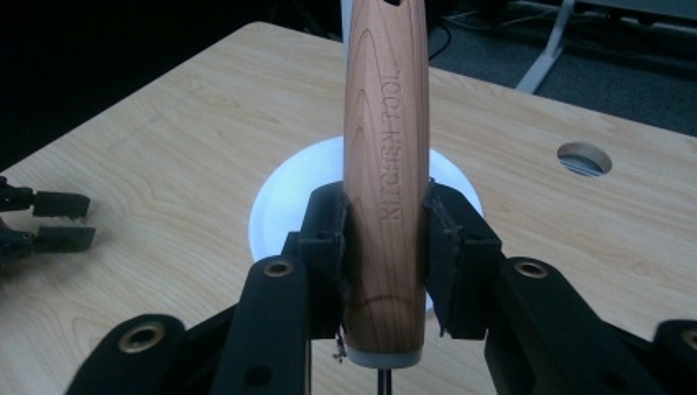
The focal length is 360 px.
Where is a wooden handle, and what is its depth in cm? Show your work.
Position in the image: (385, 120)
Opposite edges: (344, 184), (426, 184)
Span in the image = 426 - 344 = 82 px
Physical span ~ 2.2 cm
Depth = focal length * physical span / span in the image = 360 * 2.2 / 82 = 9.7 cm
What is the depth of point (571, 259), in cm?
29.2
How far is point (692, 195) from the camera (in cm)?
32.3
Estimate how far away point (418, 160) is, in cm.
9.5
